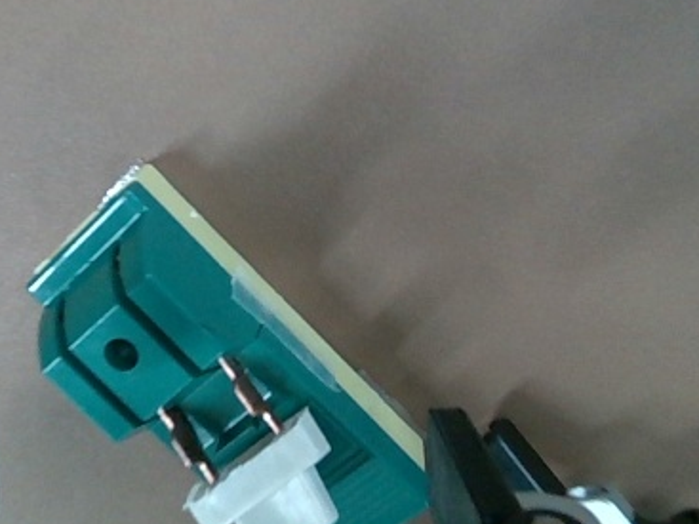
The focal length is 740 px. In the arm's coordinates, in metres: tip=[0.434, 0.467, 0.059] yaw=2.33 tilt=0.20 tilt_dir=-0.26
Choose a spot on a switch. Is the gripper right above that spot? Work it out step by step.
Switch: pixel (149, 326)
Going straight down, the gripper lands at: (232, 375)
Error right in the picture: about -0.019 m
Error up in the picture: about 0.016 m
Picture right, in the arm's axes = (cos(yaw), sin(yaw)) = (cos(2.33), sin(2.33)) = (-0.688, 0.725)
Picture up, in the arm's axes = (-sin(yaw), cos(yaw)) = (-0.725, -0.688)
Move = error right * picture right + error up * picture up = -0.019 * (-0.688, 0.725) + 0.016 * (-0.725, -0.688) = (0.001, -0.025) m
Goal = tip + move = (0.434, 0.467) + (0.001, -0.025) = (0.435, 0.442) m
Distance to move = sqrt(0.001^2 + (-0.025)^2) = 0.025 m
Lined up (within 0.02 m)? 0.025 >= 0.02, so no
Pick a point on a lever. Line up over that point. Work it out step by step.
Lever: pixel (210, 505)
Going straight down, the gripper lands at: (232, 375)
Error right in the picture: about -0.004 m
Error up in the picture: about -0.028 m
Picture right, in the arm's axes = (cos(yaw), sin(yaw)) = (cos(2.33), sin(2.33)) = (-0.688, 0.725)
Picture up, in the arm's axes = (-sin(yaw), cos(yaw)) = (-0.725, -0.688)
Move = error right * picture right + error up * picture up = -0.004 * (-0.688, 0.725) + (-0.028) * (-0.725, -0.688) = (0.023, 0.016) m
Goal = tip + move = (0.434, 0.467) + (0.023, 0.016) = (0.457, 0.483) m
Distance to move = sqrt(0.023^2 + 0.016^2) = 0.028 m
Lined up before moving (within 0.02 m)? 0.028 >= 0.02, so no
